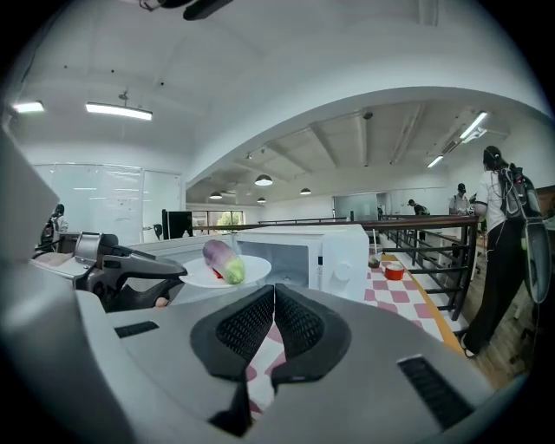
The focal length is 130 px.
Prompt: How far does the camera sit from the spot at pixel x=314, y=168?
1: 9.30 m
2: 4.84 m
Response: 2

Prompt: Where along the depth axis is the spot at pixel x=218, y=165, counting from the camera?
1: 7.40 m
2: 13.36 m
3: 4.10 m
4: 2.27 m
Response: 4

Prompt: Which one is closer up, the spot at pixel x=327, y=174 or the spot at pixel x=172, y=247?
1: the spot at pixel x=172, y=247
2: the spot at pixel x=327, y=174
Response: 1

Prompt: Need depth of the spot at pixel x=351, y=242 from the camera.
1: 0.13 m
2: 0.24 m
Response: 2

Prompt: Give me the range from the camera to the spot at pixel x=192, y=144.
1: 10.71 m
2: 5.54 m
3: 2.87 m
4: 1.48 m
Response: 3

Prompt: How far does the spot at pixel x=209, y=131 lie from the point of view of this shot?
1: 1.07 m
2: 2.34 m
Response: 2

Prompt: The spot at pixel x=209, y=131 from the spot at pixel x=314, y=168, distance?
1: 16.55 m
2: 3.84 m
3: 7.98 m
Response: 2

